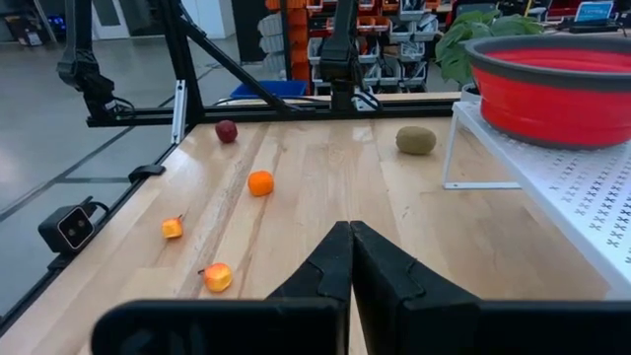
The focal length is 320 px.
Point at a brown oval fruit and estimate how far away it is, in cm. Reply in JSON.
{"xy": [415, 137], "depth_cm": 58.1}
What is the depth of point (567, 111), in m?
0.269
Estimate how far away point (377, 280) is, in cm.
7.2
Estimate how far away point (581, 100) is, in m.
0.257
